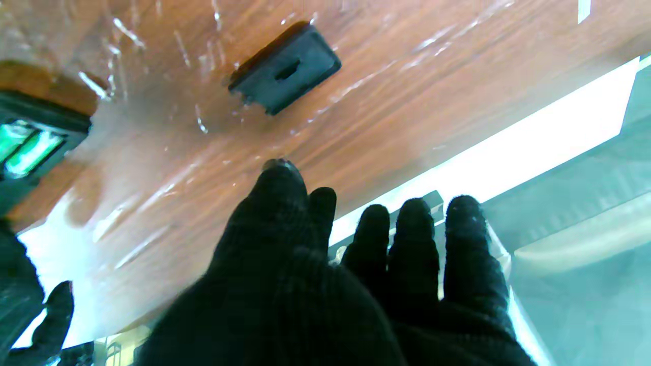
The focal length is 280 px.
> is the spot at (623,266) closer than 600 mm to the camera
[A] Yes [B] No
A
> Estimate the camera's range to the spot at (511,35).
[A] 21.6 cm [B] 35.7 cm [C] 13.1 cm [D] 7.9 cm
A
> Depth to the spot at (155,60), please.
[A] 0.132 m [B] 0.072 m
A
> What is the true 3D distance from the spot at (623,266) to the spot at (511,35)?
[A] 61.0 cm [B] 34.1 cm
B
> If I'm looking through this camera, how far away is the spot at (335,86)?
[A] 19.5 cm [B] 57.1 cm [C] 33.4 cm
A
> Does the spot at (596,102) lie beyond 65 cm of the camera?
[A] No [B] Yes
A
